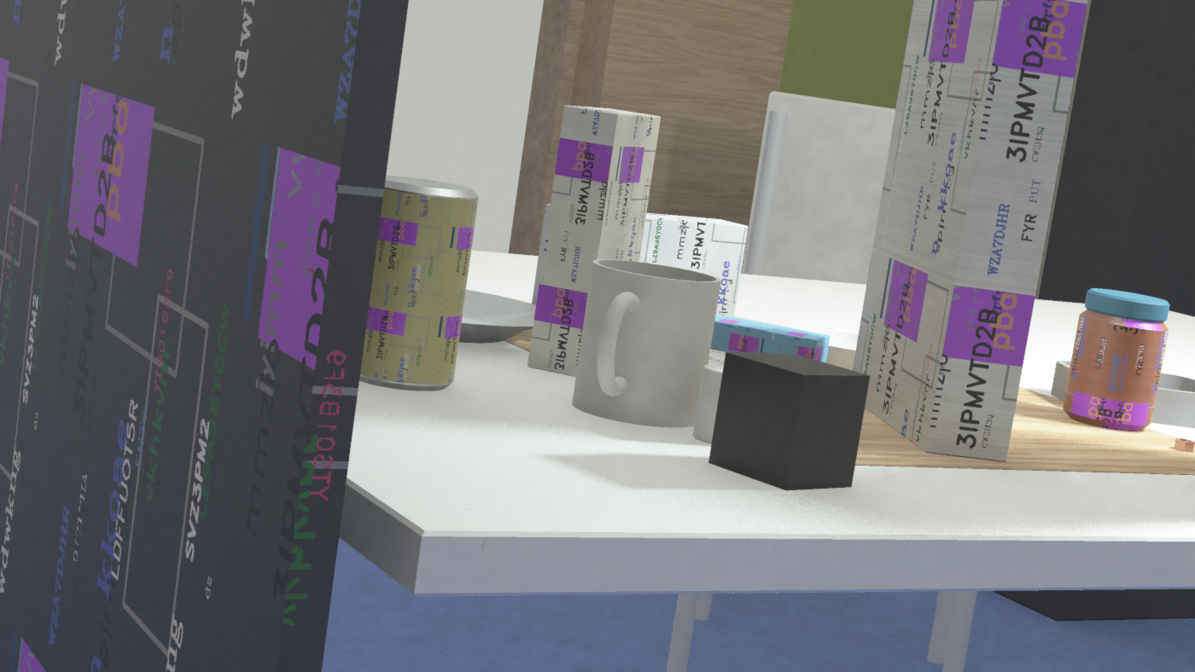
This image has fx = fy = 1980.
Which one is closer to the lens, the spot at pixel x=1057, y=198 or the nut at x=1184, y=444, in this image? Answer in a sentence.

Comparing how far the spot at pixel x=1057, y=198 and the nut at x=1184, y=444 are from the camera, the nearer is the nut at x=1184, y=444.

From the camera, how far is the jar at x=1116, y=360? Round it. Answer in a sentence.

From where the picture was taken, the jar at x=1116, y=360 is about 1.4 m away.

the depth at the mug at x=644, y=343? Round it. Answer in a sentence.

The distance from the camera to the mug at x=644, y=343 comes out to 1.2 m.

